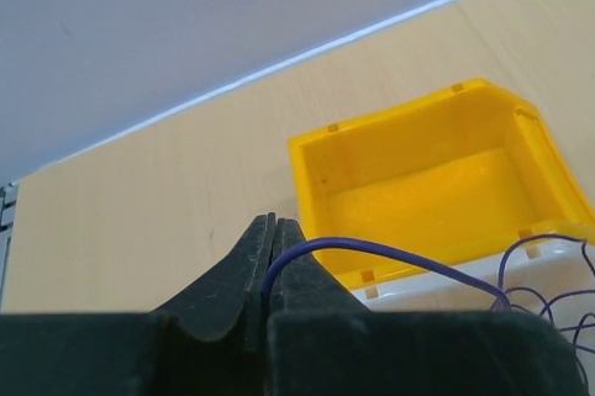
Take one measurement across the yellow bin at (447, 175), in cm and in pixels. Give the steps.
Real span ~ 17.6 cm
Edges: (297, 190), (562, 161)
Apparent span = sqrt((562 - 297)**2 + (190 - 161)**2) = 267 px
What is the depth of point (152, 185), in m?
0.471
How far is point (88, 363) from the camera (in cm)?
3.2
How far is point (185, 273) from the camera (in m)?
0.406
